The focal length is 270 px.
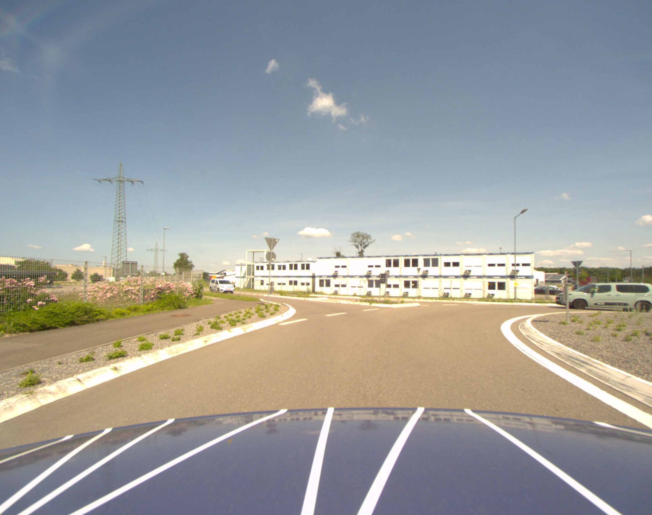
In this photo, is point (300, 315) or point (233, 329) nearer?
point (233, 329)

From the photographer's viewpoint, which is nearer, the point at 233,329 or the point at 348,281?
the point at 233,329

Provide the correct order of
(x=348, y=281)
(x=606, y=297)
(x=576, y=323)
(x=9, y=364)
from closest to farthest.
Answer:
(x=9, y=364) < (x=576, y=323) < (x=606, y=297) < (x=348, y=281)

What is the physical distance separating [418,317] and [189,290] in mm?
12477

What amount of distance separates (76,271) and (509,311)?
19.7 metres

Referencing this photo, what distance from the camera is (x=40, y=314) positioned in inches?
297

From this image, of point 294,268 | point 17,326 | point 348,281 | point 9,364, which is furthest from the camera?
point 294,268

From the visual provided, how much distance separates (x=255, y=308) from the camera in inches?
595

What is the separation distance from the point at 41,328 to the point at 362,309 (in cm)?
1249

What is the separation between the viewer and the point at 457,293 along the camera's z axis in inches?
1278

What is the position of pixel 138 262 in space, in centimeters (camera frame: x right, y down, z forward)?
(-3164, 87, 4570)

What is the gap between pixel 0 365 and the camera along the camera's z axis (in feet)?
15.8

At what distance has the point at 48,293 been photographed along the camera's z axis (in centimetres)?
803

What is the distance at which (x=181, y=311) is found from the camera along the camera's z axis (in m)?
13.0

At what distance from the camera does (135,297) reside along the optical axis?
39.6 ft

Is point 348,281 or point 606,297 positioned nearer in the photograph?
point 606,297

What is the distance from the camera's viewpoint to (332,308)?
1570cm

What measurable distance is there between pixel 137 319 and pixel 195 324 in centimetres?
270

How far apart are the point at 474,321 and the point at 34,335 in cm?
1370

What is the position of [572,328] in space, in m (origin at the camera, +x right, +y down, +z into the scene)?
(6.97, 2.01, 7.26)

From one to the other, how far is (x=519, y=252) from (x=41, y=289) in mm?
37945

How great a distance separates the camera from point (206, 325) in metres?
9.01

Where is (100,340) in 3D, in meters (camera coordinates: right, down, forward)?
(-5.70, 2.12, 6.74)
